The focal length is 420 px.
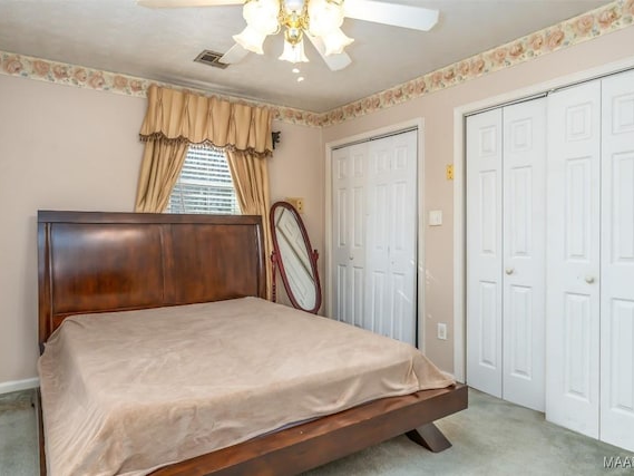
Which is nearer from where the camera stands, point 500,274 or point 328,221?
point 500,274

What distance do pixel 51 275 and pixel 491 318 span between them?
313cm

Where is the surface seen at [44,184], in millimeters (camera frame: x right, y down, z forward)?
(-2029, -397, 3126)

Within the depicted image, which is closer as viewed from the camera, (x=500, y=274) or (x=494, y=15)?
(x=494, y=15)

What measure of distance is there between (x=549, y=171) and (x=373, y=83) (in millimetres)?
1645

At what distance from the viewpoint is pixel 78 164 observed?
128 inches

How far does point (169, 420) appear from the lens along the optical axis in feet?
4.83

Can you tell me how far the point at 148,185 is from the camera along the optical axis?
3.47 meters

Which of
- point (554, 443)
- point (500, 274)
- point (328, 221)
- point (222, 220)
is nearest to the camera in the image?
point (554, 443)

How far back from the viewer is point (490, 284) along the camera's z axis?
3.02 meters

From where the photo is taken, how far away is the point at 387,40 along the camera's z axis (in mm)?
2770

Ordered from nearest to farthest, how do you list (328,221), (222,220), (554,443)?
(554,443) < (222,220) < (328,221)

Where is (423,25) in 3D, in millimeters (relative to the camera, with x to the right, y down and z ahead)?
(492, -978, 1925)

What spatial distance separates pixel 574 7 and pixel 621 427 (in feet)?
7.67

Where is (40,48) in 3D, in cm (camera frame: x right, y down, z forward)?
(-192, -131, 292)

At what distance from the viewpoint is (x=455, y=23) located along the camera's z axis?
8.36 ft

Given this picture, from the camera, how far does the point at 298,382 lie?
69.4 inches

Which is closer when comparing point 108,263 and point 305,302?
point 108,263

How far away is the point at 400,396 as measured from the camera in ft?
6.69

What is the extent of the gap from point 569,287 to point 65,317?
3.29 meters

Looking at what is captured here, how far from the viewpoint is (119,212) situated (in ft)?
10.9

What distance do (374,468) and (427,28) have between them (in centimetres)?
211

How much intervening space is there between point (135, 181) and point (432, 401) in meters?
2.82
